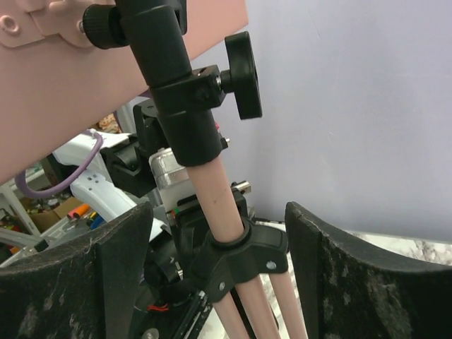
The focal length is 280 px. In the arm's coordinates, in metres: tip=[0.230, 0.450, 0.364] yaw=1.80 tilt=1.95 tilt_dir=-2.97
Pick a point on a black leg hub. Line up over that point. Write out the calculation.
Black leg hub: pixel (247, 256)
Spot straight below the gripper: (217, 207)
Error right in the image ≈ 0.012 m
Error up in the image ≈ -0.010 m
Image right, in the arm's axes = (cos(yaw), sin(yaw)) = (cos(1.80), sin(1.80)) = (-0.227, 0.974)
Image up, in the arm's axes = (-sin(yaw), cos(yaw)) = (-0.974, -0.227)
Move = error right · image right + error up · image up = 0.012 · (-0.227, 0.974) + (-0.010) · (-0.974, -0.227) = (0.007, 0.014) m
Goal = tip + move = (0.230, 0.450) + (0.007, 0.014) = (0.237, 0.464) m
Distance to move = √(0.007² + 0.014²) = 0.016 m
Already lined up (within 0.02 m)? 0.016 < 0.02, so yes
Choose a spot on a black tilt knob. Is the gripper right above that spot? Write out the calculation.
Black tilt knob: pixel (244, 75)
Spot straight below the gripper: (217, 207)
Error right in the image ≈ 0.024 m
Error up in the image ≈ 0.007 m
Image right, in the arm's axes = (cos(yaw), sin(yaw)) = (cos(1.80), sin(1.80)) = (-0.227, 0.974)
Image up, in the arm's axes = (-sin(yaw), cos(yaw)) = (-0.974, -0.227)
Move = error right · image right + error up · image up = 0.024 · (-0.227, 0.974) + 0.007 · (-0.974, -0.227) = (-0.012, 0.022) m
Goal = tip + move = (0.230, 0.450) + (-0.012, 0.022) = (0.218, 0.472) m
Distance to move = √((-0.012)² + 0.022²) = 0.025 m
Lined up (within 0.02 m)? 0.025 ≥ 0.02, so no
